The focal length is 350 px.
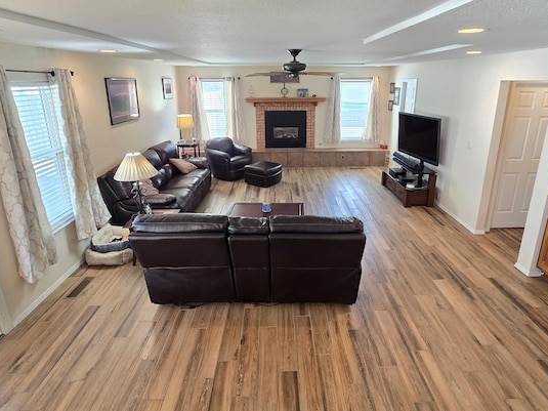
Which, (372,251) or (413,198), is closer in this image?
(372,251)

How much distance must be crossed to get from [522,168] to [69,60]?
603 cm

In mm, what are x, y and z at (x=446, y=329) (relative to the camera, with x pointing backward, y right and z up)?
(-3023, 1546, -1111)

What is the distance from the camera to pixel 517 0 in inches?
49.9

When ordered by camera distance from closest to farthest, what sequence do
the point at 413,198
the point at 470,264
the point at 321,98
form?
the point at 470,264, the point at 413,198, the point at 321,98

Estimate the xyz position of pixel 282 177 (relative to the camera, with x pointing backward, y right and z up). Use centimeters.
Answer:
(-799, 21, 64)

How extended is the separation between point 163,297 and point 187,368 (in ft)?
2.93

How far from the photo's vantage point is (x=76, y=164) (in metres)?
4.01

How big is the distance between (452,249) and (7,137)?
4936mm

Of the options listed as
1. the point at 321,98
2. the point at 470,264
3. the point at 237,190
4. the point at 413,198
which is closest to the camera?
the point at 470,264

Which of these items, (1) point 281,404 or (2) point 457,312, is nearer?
(1) point 281,404

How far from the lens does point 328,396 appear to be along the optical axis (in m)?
2.44

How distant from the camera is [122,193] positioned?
491cm

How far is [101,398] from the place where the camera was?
250 centimetres

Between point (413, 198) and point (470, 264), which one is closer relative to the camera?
point (470, 264)

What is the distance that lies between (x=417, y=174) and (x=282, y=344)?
4.50 m

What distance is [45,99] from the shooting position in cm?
371

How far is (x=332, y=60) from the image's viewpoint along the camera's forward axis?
5.75 metres

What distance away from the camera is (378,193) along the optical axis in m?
6.84

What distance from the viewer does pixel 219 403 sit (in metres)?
2.43

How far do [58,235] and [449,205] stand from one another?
556 cm

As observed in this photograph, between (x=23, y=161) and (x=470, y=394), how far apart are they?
13.3 feet

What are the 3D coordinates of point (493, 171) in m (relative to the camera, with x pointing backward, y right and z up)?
(-4.65, 3.05, 0.47)
